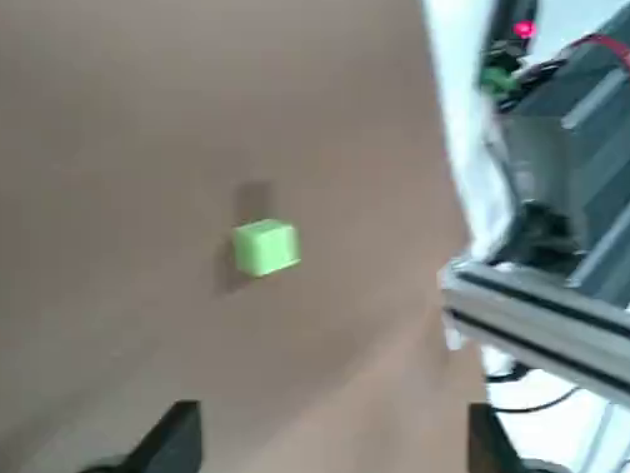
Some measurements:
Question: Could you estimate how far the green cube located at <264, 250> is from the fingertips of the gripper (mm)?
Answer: 92 mm

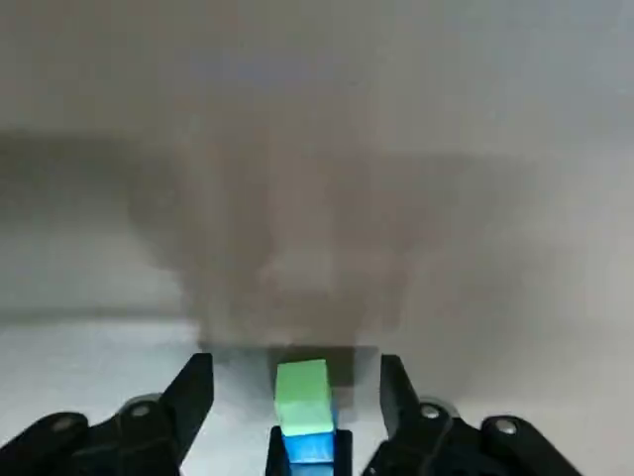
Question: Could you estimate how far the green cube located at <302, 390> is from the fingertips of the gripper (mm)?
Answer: 26 mm

